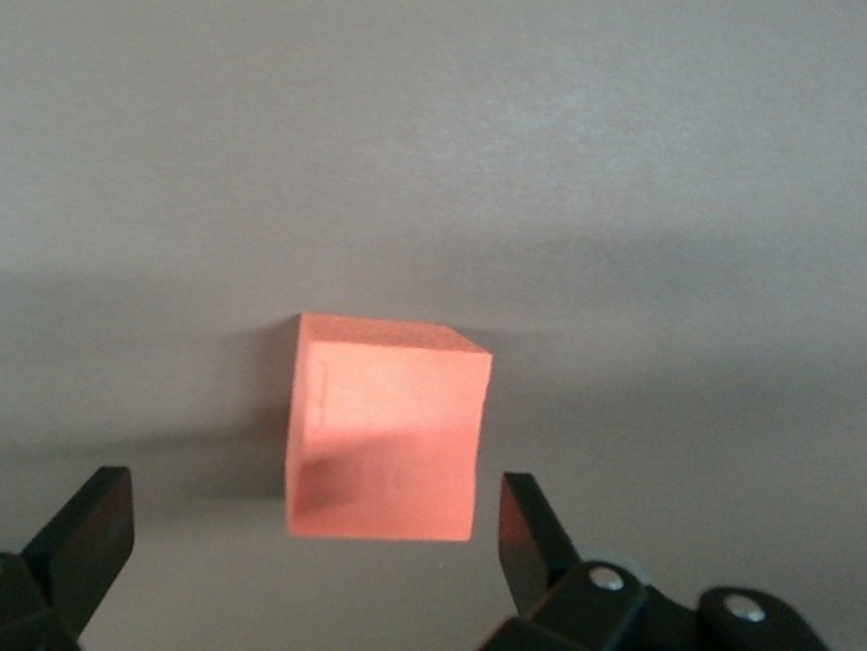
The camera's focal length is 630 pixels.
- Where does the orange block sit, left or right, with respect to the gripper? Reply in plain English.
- Relative to my fingers, the orange block is on my right.
